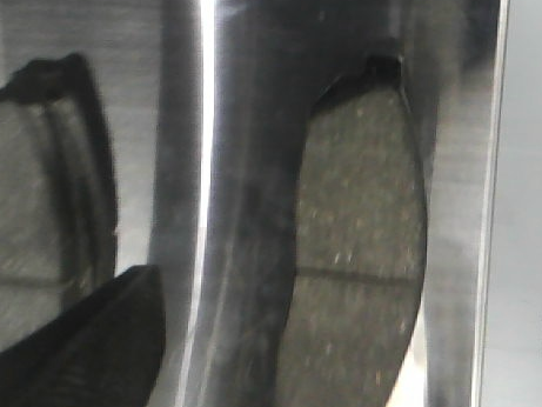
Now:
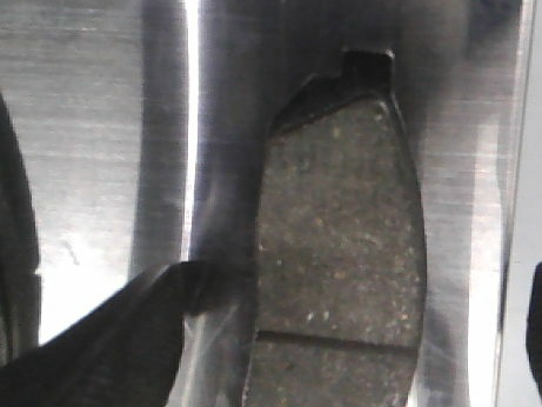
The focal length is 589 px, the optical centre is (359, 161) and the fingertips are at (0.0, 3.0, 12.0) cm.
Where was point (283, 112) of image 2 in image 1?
[320, 100]
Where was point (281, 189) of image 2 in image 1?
[317, 158]
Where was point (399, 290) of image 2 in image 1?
[405, 236]
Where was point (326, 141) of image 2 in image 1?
[352, 120]
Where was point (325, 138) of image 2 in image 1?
[351, 117]
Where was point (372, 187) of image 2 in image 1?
[385, 155]
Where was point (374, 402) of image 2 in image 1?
[386, 329]
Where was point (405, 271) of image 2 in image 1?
[409, 221]
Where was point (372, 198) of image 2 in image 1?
[385, 163]
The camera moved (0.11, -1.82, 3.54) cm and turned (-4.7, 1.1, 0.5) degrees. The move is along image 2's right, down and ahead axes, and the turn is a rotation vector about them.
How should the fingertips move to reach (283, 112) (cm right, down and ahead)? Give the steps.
Same point in image 1: (320, 100)
Lens distortion: small
With the camera's turn undone = (320, 100) rotated by (4.7, -1.1, -0.5) degrees = (307, 51)
Disparity in y = 51 − 112 = -61 px
Pixels from centre = 51 − 161 = -110 px
Depth = (focal length × move down − pixels from centre × move ahead) / disparity = (589 × (-1.82) − (-110) × 3.54) / (-61) = (-1071.98 − (-389.4)) / (-61) = -682.58 / (-61) = 11.2 cm
Right of the camera = (x − centre x) × depth / focal length = (283 − 359) × 11.2 / 589 = -1.4 cm
Down from the camera = (y − centre y) × depth / focal length = (112 − 161) × 11.2 / 589 = -0.9 cm
Offset = (right, down, depth) − fingertips = (-1.4, -0.9, 11.2) − (0.0, 3.0, 12.0) = (-1.4, -3.9, -0.8) cm
Would closing now pinch that exact spot? no
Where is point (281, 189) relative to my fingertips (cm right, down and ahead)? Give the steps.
Same point in image 1: (317, 158)
Lens distortion: small
With the camera's turn undone = (317, 158) rotated by (4.7, -1.1, -0.5) degrees = (305, 110)
Disparity in y = 110 − 189 = -79 px
Pixels from centre = 110 − 161 = -51 px
Depth = (focal length × move down − pixels from centre × move ahead) / disparity = (589 × (-1.82) − (-51) × 3.54) / (-79) = (-1071.98 − (-180.54)) / (-79) = -891.44 / (-79) = 11.3 cm
Right of the camera = (x − centre x) × depth / focal length = (281 − 359) × 11.3 / 589 = -1.5 cm
Down from the camera = (y − centre y) × depth / focal length = (189 − 161) × 11.3 / 589 = 0.5 cm
Offset = (right, down, depth) − fingertips = (-1.5, 0.5, 11.3) − (0.0, 3.0, 12.0) = (-1.5, -2.5, -0.7) cm
Would closing now pinch that exact spot? no
